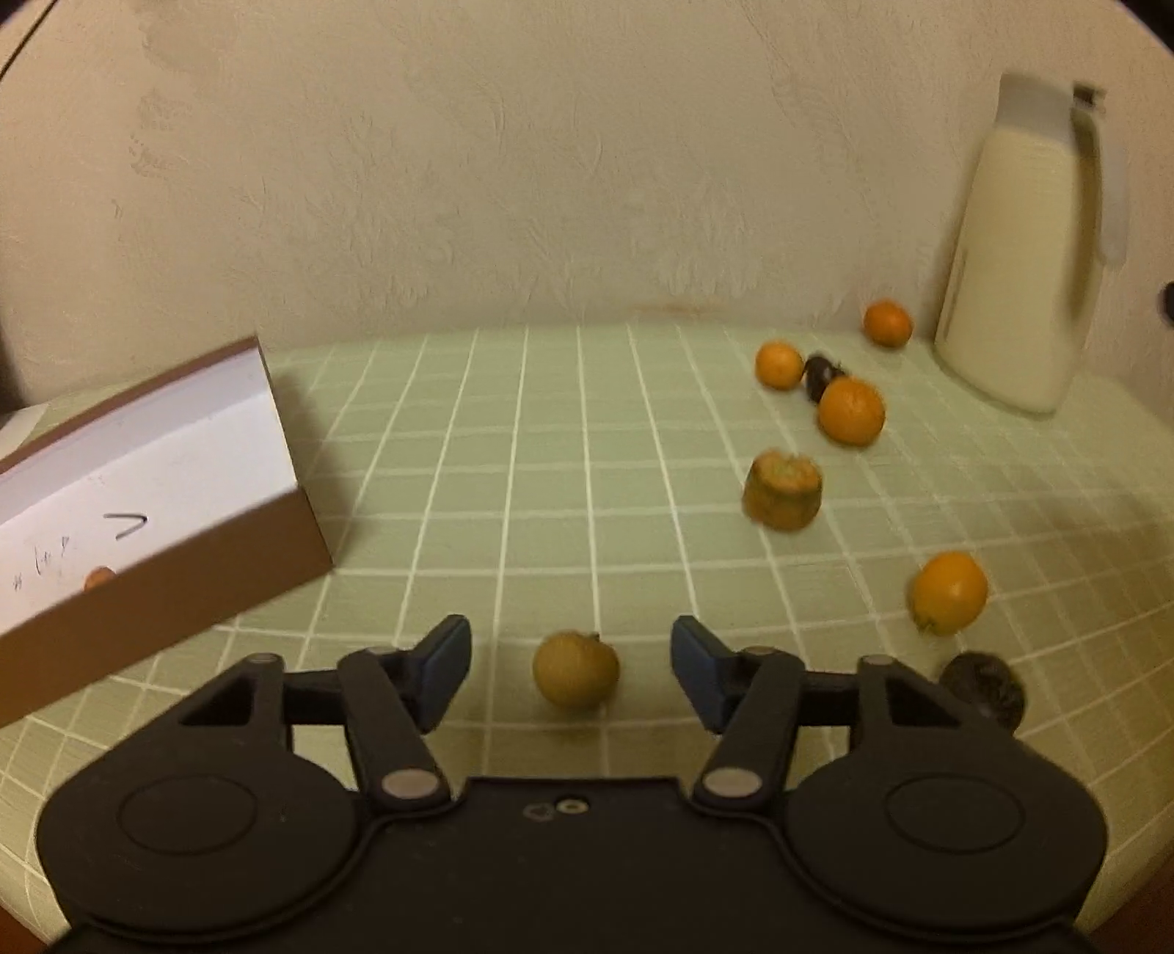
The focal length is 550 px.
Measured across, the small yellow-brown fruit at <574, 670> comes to 2.7 cm.
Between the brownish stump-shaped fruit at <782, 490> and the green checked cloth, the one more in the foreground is the brownish stump-shaped fruit.
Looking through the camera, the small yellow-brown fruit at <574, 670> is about 15.9 cm away.
